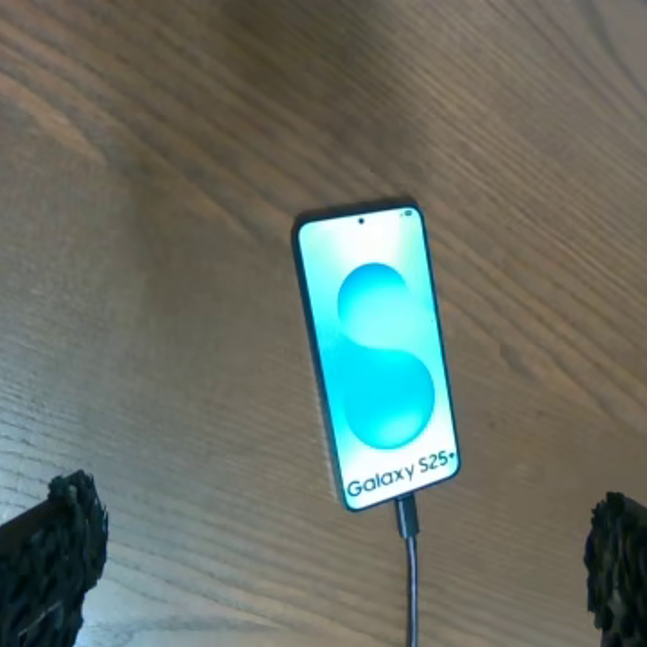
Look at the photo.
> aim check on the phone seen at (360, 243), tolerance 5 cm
Yes.
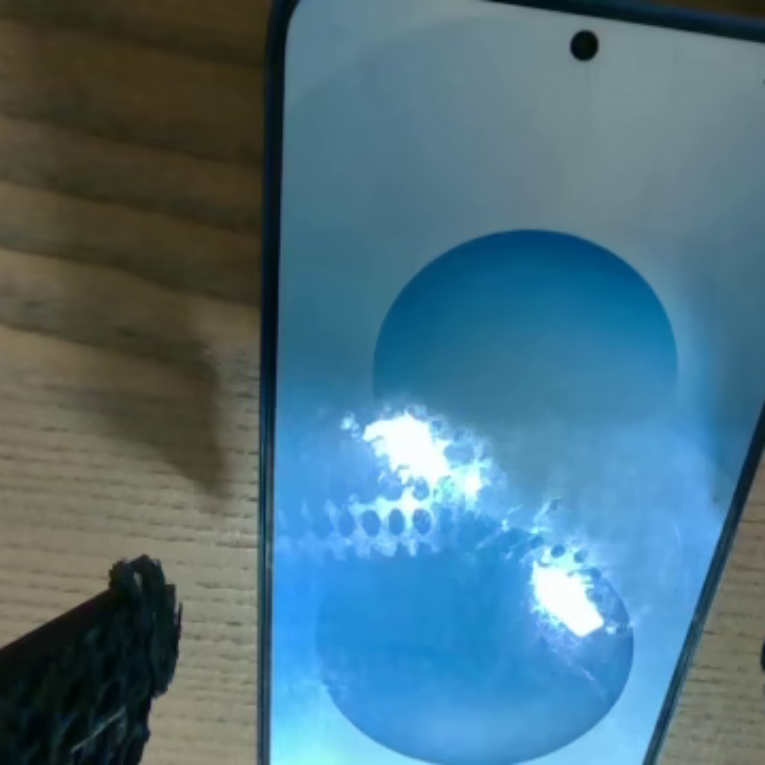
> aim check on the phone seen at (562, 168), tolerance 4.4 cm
No.
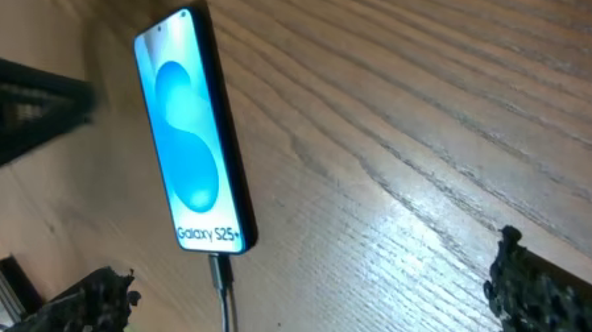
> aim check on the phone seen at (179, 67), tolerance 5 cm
No.
